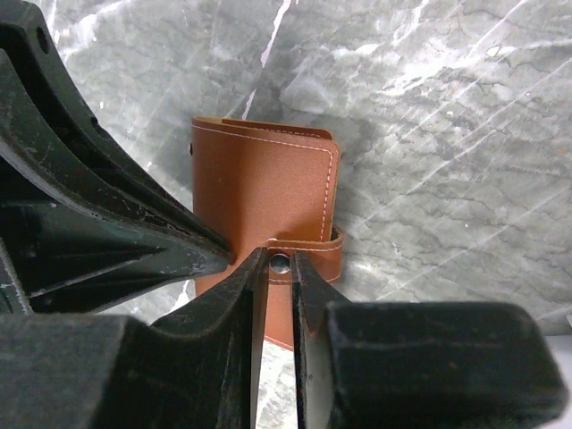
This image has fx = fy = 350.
Which of these is closer to the viewer: the spot at pixel (x=256, y=276) or the spot at pixel (x=240, y=214)?
Going with the spot at pixel (x=256, y=276).
Find the distance between the spot at pixel (x=542, y=326) and the camera.
It's 5.6 in away.
Please give distance of the spot at pixel (x=381, y=86) from the spot at pixel (x=240, y=214).
Straight line: 3.2 in.
The spot at pixel (x=256, y=276) is how far from the spot at pixel (x=380, y=243)?
Straight line: 2.7 in.
How far apart, point to point, are the spot at pixel (x=237, y=54) and the spot at pixel (x=542, y=326)?
It comes to 7.0 in.
How far is the spot at pixel (x=380, y=243) from me, looking through this camera?
It's roughly 6.4 in from the lens.
